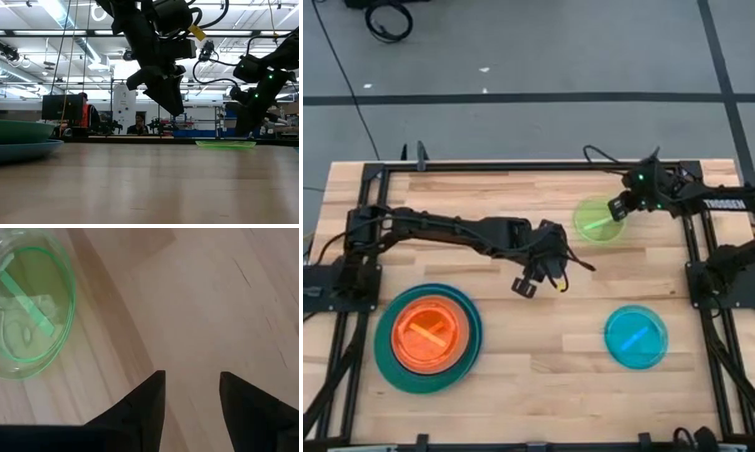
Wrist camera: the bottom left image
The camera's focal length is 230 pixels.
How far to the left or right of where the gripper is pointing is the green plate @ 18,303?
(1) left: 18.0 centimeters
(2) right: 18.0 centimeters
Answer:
(1)
